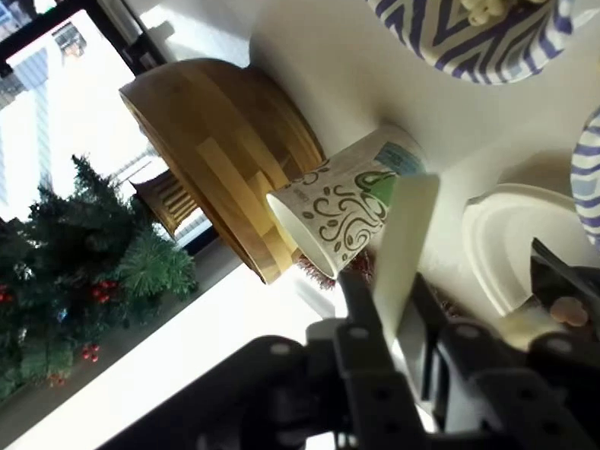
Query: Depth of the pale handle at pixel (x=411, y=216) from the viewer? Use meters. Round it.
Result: Approximately 0.15 meters.
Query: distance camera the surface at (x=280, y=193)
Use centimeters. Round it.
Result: Approximately 44 centimeters.
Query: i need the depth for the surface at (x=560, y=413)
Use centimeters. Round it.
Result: Approximately 9 centimeters.
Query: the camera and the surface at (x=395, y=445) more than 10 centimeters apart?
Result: No.
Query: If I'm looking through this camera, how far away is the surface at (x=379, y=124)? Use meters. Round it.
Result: Approximately 0.50 meters.
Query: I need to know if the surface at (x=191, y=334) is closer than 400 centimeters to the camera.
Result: Yes.
